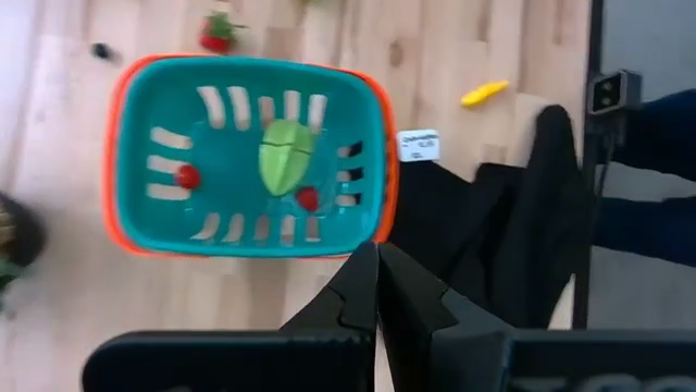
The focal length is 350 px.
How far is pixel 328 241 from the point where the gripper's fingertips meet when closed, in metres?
0.23

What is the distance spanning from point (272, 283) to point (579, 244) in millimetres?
364

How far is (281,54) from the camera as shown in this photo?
397 millimetres

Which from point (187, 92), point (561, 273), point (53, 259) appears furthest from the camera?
point (561, 273)

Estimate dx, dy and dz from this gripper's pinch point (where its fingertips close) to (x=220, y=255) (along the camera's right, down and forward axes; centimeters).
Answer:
(-11.3, 2.5, 16.8)

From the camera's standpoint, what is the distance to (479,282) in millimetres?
385

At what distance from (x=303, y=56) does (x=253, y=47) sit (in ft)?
0.18

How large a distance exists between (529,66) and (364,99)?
0.26 m

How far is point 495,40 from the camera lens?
1.438 feet

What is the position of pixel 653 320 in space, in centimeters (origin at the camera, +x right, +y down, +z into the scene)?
(114.4, 45.8, 131.7)

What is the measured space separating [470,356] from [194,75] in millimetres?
322

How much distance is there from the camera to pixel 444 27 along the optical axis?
0.43 metres

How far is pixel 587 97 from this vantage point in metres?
0.45

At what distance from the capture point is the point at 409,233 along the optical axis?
0.39 meters

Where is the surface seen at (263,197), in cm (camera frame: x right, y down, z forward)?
(-9.4, -0.2, 38.4)

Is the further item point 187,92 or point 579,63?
point 579,63

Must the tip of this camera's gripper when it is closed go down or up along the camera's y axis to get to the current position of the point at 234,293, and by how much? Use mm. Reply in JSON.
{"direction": "down", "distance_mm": 82}

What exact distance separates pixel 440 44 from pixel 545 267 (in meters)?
0.29

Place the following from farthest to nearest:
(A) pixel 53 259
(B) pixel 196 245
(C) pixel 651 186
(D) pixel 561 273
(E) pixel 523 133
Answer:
(C) pixel 651 186 → (E) pixel 523 133 → (D) pixel 561 273 → (A) pixel 53 259 → (B) pixel 196 245

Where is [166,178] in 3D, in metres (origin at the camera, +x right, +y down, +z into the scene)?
(-0.184, -0.021, 0.353)

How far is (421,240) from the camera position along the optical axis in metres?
0.39

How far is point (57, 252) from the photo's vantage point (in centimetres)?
35.2

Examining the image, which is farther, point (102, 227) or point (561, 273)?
point (561, 273)

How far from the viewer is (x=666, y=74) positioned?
1.50 metres

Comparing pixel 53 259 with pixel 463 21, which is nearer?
pixel 53 259

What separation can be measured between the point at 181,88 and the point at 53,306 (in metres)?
0.26

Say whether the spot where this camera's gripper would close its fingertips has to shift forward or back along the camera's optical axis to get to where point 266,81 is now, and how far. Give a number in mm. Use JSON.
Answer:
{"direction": "forward", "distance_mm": 207}
